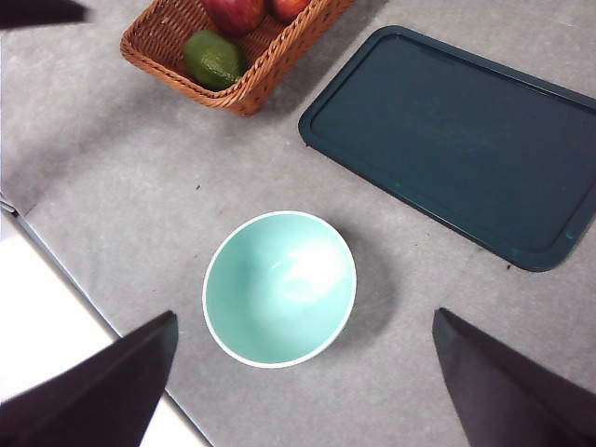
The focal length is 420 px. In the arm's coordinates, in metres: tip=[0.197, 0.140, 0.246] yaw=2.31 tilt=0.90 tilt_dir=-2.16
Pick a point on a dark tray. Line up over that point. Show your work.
Dark tray: at (482, 144)
Where the gripper would land: (390, 401)
Offset right in the image: about 0.101 m
Offset up in the image: about 0.207 m
Image right, in the arm's axes = (cos(yaw), sin(yaw)) = (cos(2.31), sin(2.31)) = (-0.674, 0.739)
Image up, in the arm's axes = (-sin(yaw), cos(yaw)) = (-0.739, -0.674)
Move = offset right * image right + offset up * image up = 0.101 * (-0.674, 0.739) + 0.207 * (-0.739, -0.674) = (-0.221, -0.065) m
New position = tip + move = (0.197, 0.140) + (-0.221, -0.065) = (-0.024, 0.075) m
Distance to move = sqrt((-0.221)^2 + (-0.065)^2) = 0.230 m
Lined up to begin with (within 0.02 m)? 0.230 >= 0.02, so no
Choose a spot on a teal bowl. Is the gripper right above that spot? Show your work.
Teal bowl: at (280, 283)
Where the gripper would land: (390, 401)
Offset right in the image: about -0.086 m
Offset up in the image: about 0.096 m
Image right, in the arm's axes = (cos(yaw), sin(yaw)) = (cos(2.31), sin(2.31)) = (-0.674, 0.739)
Image up, in the arm's axes = (-sin(yaw), cos(yaw)) = (-0.739, -0.674)
Move = offset right * image right + offset up * image up = -0.086 * (-0.674, 0.739) + 0.096 * (-0.739, -0.674) = (-0.013, -0.128) m
New position = tip + move = (0.197, 0.140) + (-0.013, -0.128) = (0.184, 0.012) m
Distance to move = sqrt((-0.013)^2 + (-0.128)^2) = 0.129 m
Lined up (within 0.02 m)? 0.129 >= 0.02, so no
